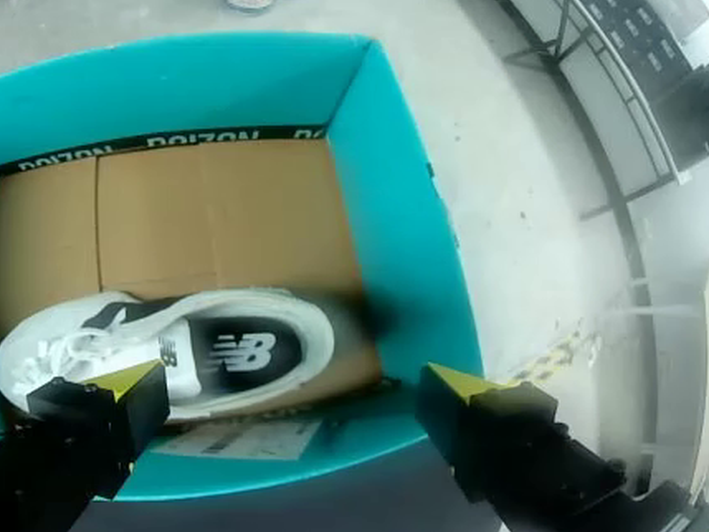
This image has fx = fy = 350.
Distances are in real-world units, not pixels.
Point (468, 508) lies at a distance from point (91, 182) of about 58 centimeters.
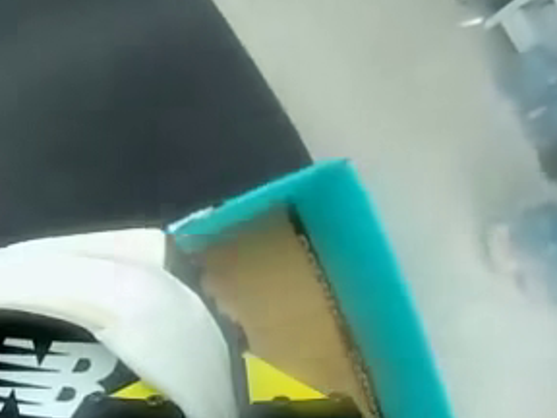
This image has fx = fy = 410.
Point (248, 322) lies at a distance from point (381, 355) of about 15 centimeters.
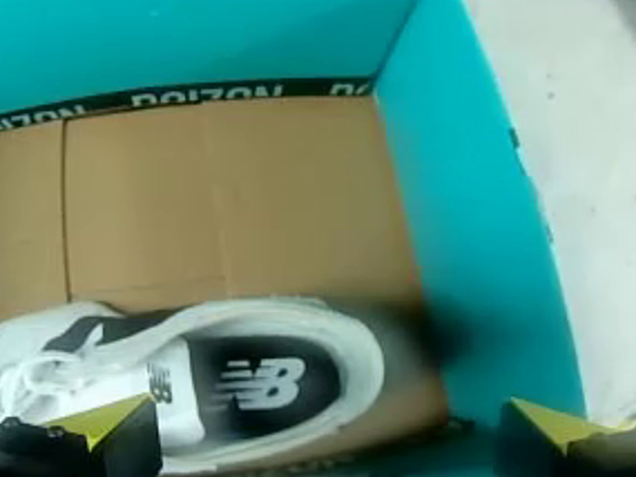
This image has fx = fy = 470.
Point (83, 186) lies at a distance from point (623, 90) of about 193 centimeters.
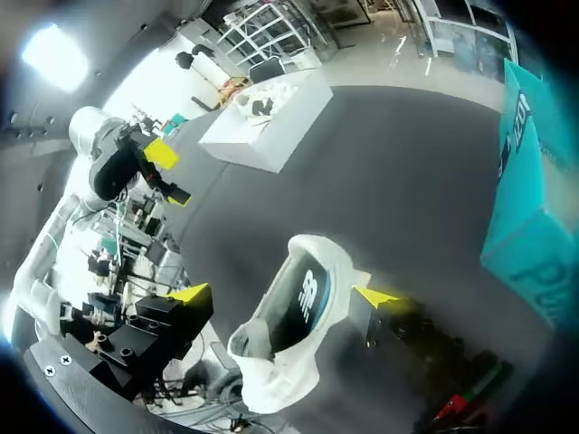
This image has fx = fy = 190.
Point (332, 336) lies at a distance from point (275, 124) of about 40 centimeters.
